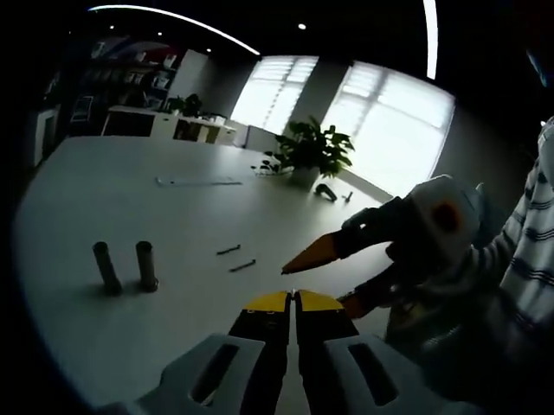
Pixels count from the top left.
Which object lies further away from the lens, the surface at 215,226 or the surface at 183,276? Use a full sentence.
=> In this photo, of the surface at 215,226 and the surface at 183,276, the more distant one is the surface at 215,226.
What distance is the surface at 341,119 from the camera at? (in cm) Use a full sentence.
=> The photo places the surface at 341,119 at a depth of 249cm.
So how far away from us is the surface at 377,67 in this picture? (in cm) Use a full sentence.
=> In camera coordinates, the surface at 377,67 has a depth of 200cm.
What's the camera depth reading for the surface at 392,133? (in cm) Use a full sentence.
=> In camera coordinates, the surface at 392,133 has a depth of 211cm.
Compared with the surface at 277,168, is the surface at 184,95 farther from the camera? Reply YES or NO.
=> YES
